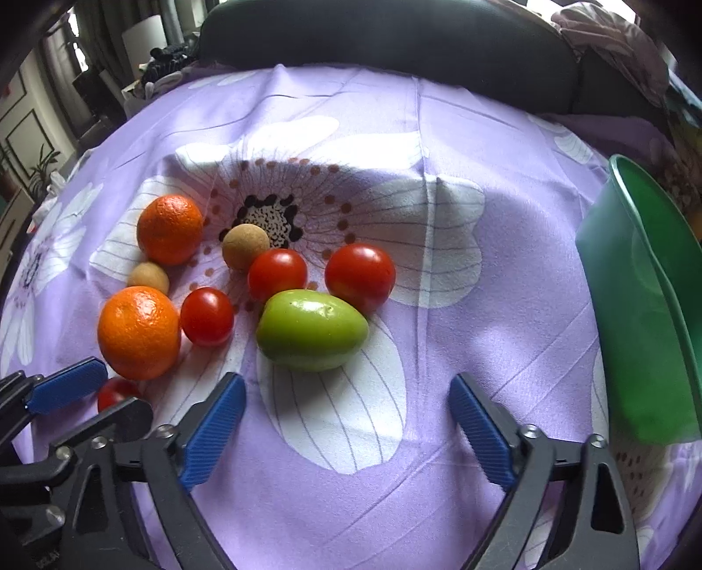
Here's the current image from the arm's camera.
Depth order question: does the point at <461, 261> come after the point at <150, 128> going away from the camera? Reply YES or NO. NO
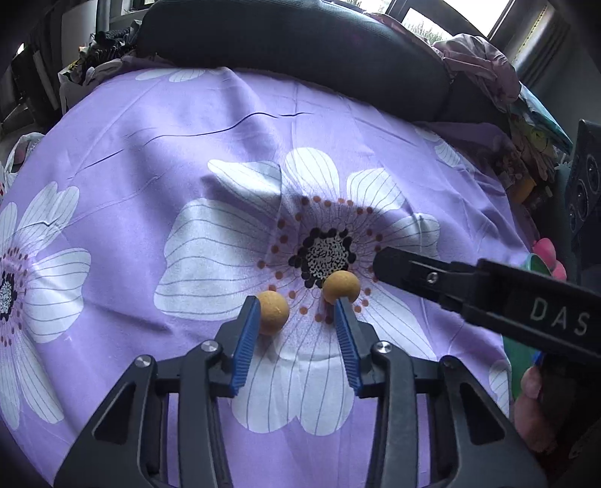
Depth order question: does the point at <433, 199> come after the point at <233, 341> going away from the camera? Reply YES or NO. YES
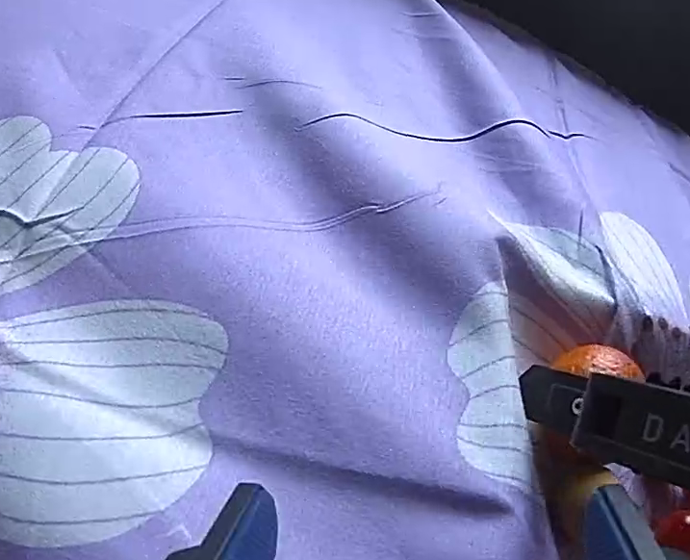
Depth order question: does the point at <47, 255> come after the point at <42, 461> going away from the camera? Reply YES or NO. YES
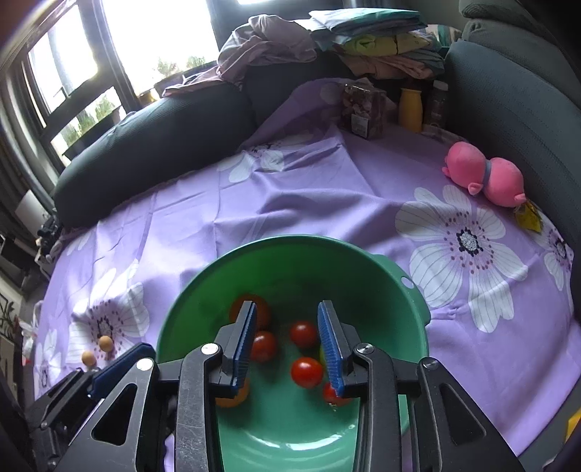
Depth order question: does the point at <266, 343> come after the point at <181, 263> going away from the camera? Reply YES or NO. NO
